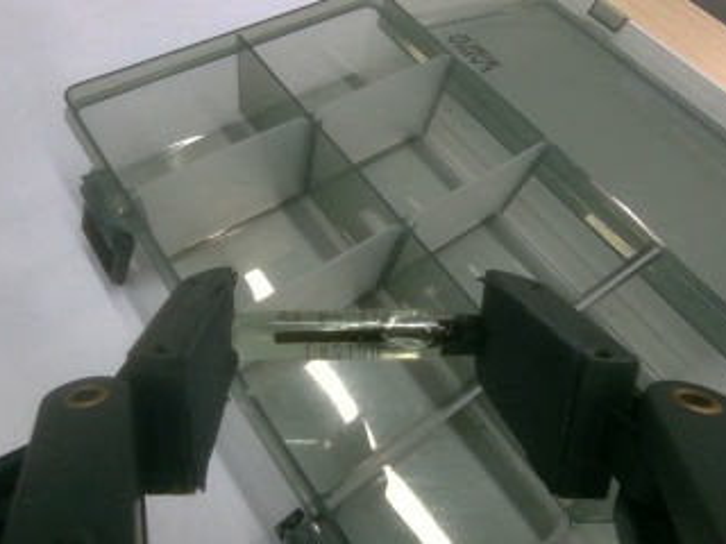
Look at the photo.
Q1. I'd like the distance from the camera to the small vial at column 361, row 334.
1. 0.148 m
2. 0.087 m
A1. 2

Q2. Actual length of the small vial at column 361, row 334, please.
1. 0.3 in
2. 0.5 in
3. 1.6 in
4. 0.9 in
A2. 3

